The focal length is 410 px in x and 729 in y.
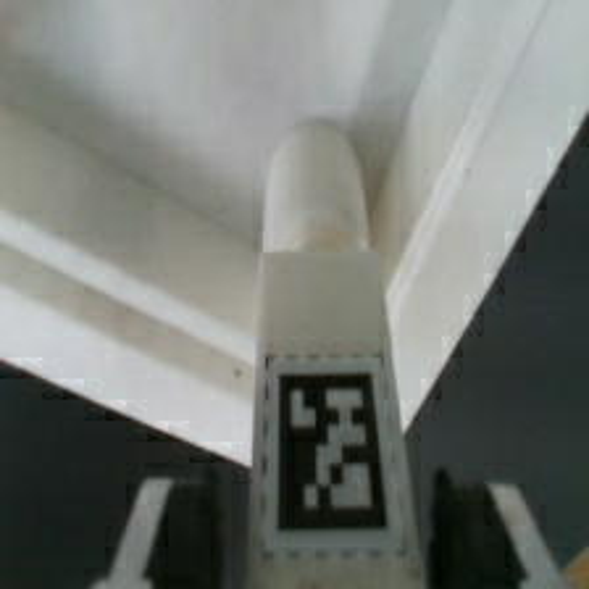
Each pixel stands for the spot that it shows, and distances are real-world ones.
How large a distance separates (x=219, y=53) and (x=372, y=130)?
0.159 feet

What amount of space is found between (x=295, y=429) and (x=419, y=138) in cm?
6.4

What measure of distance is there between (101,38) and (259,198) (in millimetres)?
53

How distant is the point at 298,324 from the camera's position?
0.314 feet

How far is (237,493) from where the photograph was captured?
0.702ft

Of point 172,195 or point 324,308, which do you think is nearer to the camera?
point 324,308

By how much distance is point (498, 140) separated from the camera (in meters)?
0.10

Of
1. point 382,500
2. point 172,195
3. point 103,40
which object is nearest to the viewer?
point 382,500

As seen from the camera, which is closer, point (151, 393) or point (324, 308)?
point (324, 308)

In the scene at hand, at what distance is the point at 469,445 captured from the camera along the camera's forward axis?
19.9 cm

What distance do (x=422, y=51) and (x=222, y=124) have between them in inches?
2.42

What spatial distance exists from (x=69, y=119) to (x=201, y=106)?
1.63 inches

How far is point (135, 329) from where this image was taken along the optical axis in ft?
0.45

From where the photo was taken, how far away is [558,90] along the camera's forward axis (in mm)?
97

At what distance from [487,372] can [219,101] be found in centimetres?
12.8

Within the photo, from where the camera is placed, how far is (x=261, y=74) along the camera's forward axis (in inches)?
4.89

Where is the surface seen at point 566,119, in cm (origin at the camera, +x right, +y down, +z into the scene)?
(6.4, -2.3, 9.9)

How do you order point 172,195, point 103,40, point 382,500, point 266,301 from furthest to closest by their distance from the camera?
point 172,195
point 103,40
point 266,301
point 382,500

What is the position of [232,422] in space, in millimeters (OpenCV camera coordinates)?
(-24, 27, 148)

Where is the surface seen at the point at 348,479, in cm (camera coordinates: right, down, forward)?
(1.0, 2.1, 8.0)

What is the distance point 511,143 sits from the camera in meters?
0.10

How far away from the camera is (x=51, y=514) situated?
0.23 meters

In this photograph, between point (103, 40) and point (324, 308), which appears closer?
point (324, 308)
